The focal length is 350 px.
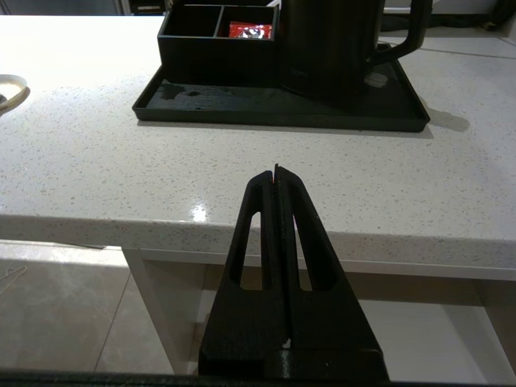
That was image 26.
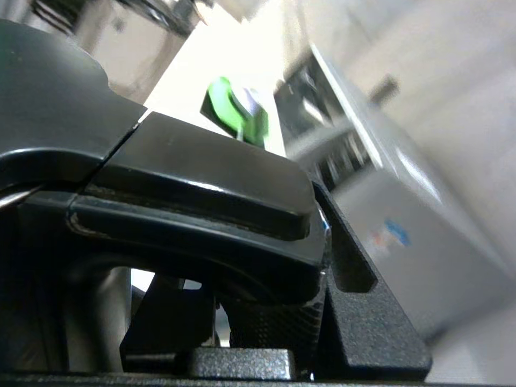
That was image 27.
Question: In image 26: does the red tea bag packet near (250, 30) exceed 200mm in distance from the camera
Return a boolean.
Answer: true

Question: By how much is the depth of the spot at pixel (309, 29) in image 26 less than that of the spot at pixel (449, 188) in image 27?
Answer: 288mm

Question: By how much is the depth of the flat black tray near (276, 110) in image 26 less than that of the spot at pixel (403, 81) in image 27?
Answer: 625mm

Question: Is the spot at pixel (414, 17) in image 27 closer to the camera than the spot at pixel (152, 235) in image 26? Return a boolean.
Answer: false

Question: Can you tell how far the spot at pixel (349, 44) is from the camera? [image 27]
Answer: about 1348mm

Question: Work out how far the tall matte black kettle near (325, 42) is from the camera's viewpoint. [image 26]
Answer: about 418mm

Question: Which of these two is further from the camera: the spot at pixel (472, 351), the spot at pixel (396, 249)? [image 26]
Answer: the spot at pixel (472, 351)

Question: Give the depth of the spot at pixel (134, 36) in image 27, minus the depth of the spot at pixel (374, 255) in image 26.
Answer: 1003mm

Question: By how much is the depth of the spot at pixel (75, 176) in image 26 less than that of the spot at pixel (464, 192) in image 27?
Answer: 359mm

